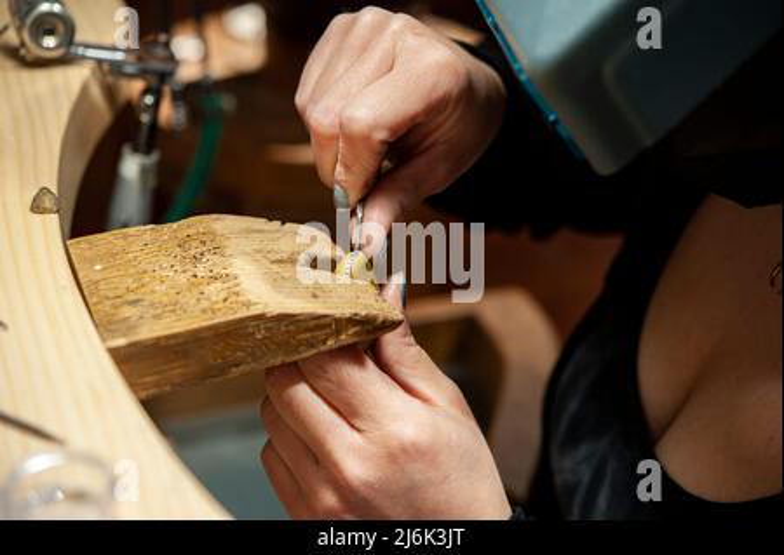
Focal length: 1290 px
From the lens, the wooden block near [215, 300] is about 20 inches away.
